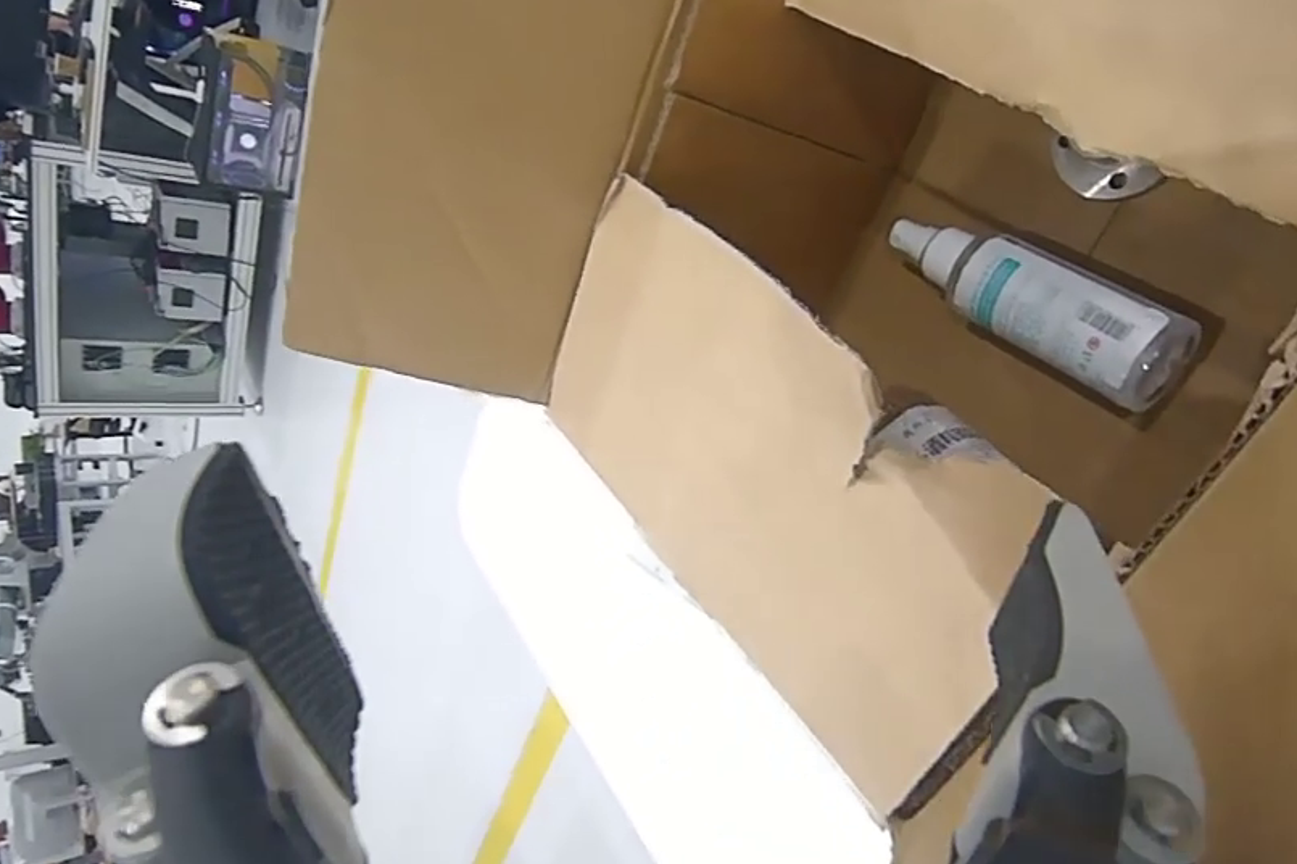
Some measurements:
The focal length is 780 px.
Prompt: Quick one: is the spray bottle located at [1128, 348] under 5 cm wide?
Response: yes

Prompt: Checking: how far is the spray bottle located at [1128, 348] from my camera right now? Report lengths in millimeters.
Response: 285 mm

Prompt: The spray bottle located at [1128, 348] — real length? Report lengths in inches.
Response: 5.6 in

